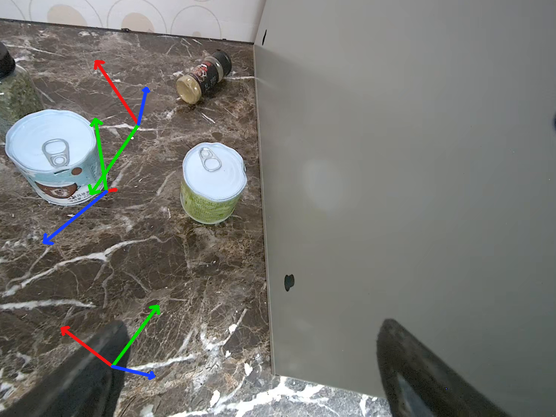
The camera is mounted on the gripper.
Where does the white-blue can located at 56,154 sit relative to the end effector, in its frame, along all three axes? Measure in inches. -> left by 7.4, up by 0.4, forward by 6.9
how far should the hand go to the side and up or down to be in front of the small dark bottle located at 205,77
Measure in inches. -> left by 2.7, up by 2.5
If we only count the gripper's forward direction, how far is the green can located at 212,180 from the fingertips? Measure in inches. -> 7.8
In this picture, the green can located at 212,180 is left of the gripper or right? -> left
